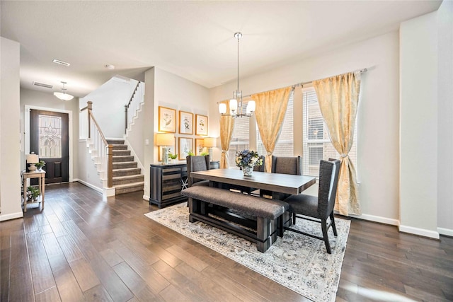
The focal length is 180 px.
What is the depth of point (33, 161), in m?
3.527
